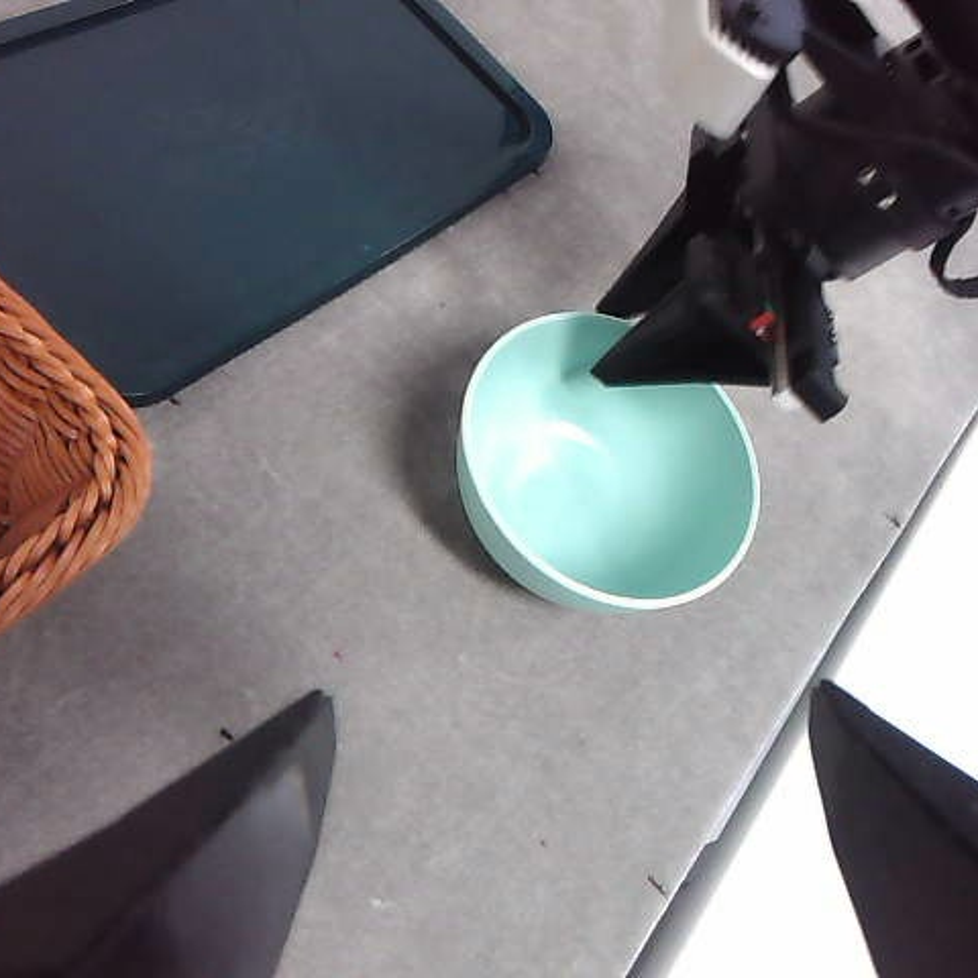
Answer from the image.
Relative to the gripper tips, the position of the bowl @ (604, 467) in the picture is higher.
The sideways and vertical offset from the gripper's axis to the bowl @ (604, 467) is 11mm to the right and 59mm down.
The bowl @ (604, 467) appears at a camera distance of 397mm.
